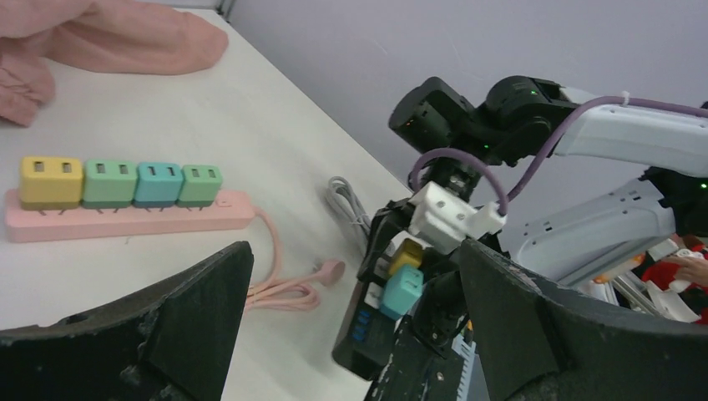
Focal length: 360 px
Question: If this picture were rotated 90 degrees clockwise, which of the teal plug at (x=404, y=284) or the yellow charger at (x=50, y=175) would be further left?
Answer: the teal plug

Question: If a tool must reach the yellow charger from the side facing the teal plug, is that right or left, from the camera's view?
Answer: right

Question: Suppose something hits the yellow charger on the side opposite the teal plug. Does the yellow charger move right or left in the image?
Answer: right

